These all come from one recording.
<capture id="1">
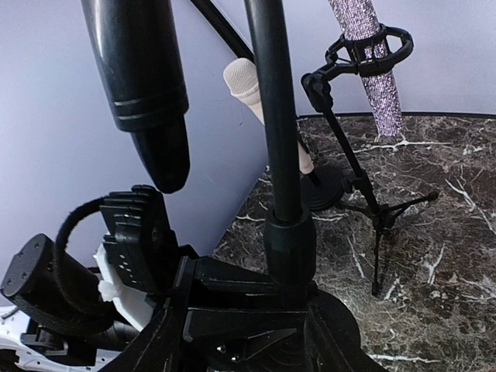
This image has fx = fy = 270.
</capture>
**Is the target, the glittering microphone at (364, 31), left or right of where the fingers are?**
Right

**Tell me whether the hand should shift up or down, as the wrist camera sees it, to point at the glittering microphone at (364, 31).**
Up

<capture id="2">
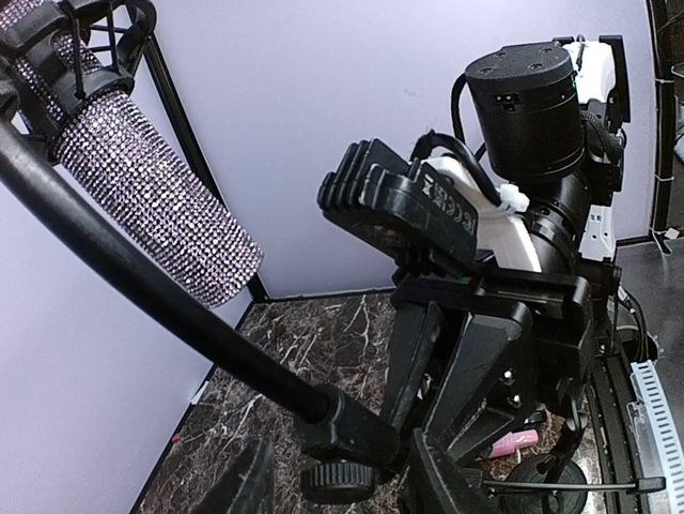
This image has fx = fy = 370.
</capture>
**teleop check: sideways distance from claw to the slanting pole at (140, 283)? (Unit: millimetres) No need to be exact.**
Left: 44 mm

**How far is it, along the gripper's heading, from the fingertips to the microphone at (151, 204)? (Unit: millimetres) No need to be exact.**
55 mm

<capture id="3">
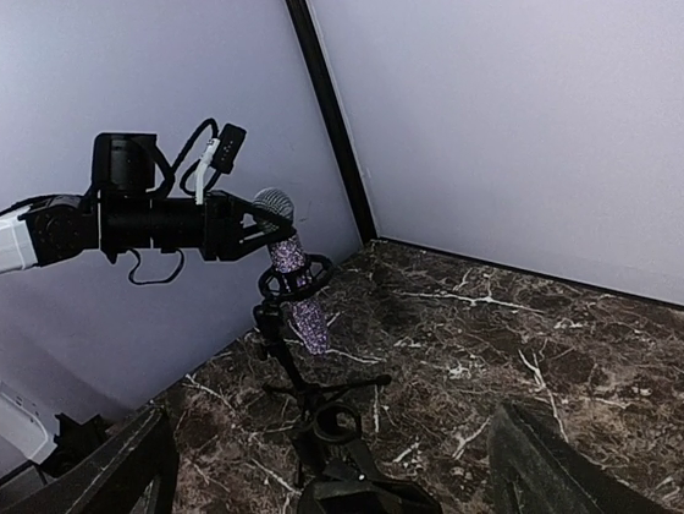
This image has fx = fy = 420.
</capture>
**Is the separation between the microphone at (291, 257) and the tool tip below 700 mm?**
Yes

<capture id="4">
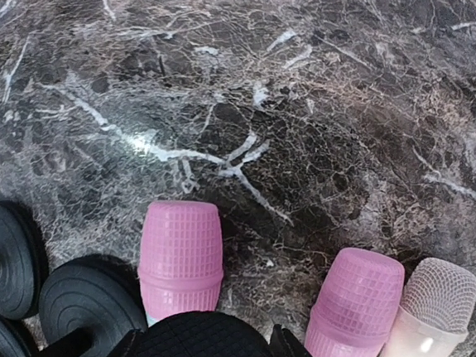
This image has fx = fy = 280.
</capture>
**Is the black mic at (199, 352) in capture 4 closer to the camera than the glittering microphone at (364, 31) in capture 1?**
Yes

